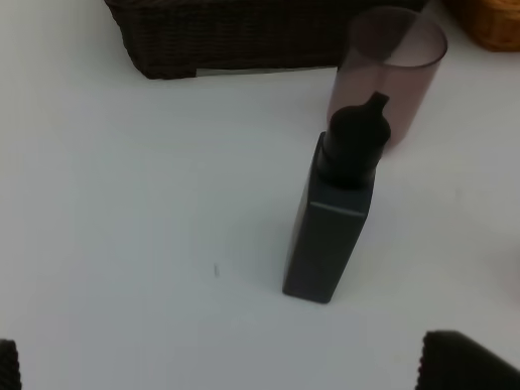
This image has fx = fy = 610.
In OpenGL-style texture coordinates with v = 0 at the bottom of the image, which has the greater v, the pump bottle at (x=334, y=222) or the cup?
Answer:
The cup
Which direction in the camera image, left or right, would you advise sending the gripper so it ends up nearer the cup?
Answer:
Right
